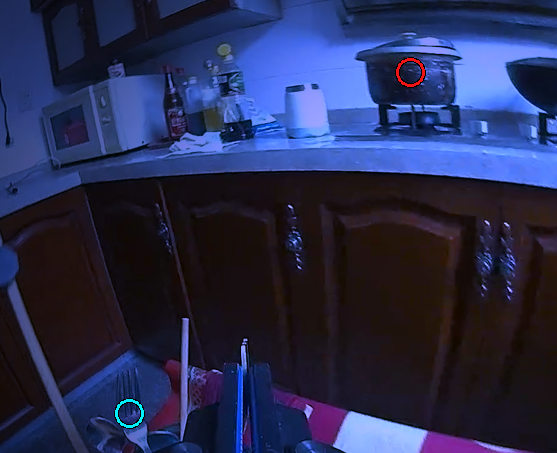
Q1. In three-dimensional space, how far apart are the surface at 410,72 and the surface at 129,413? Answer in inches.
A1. 31.0 inches

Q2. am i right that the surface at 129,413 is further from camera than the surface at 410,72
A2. no

